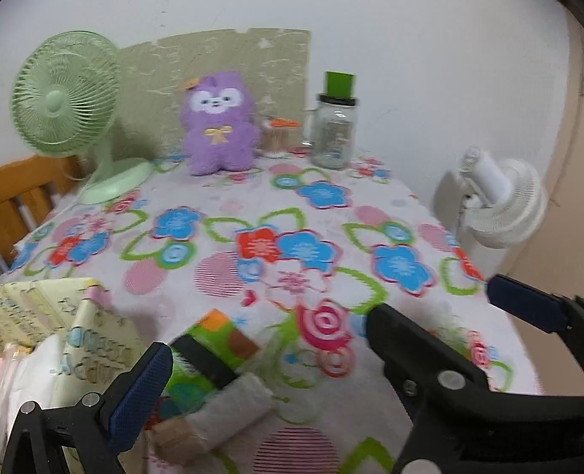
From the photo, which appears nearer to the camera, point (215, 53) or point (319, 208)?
point (319, 208)

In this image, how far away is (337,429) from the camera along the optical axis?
5.60 inches

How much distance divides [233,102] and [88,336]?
0.442 metres

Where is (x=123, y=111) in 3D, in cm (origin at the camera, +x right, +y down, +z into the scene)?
(-36.5, -29.6, 44.6)

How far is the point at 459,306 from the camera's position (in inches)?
9.32

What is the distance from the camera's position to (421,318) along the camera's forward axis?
22.4 cm

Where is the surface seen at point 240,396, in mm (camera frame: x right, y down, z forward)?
(-32, 99, 139)

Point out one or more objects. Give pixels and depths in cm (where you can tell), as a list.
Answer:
- yellow box [34,310]
- grey roll [229,411]: 13.2 cm
- green pack [216,348]: 16.4 cm

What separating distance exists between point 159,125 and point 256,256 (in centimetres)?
43.2

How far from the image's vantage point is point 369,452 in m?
0.128

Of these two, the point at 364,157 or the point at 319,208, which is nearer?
the point at 319,208

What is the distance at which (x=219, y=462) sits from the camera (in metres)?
0.118

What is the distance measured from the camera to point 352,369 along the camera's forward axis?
0.596 feet

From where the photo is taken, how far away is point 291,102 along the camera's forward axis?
52.5 cm

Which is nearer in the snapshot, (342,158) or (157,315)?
(157,315)

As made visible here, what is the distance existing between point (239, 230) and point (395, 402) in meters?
0.249

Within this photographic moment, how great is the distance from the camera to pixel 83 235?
30.2cm

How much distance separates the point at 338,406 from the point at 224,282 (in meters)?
0.155
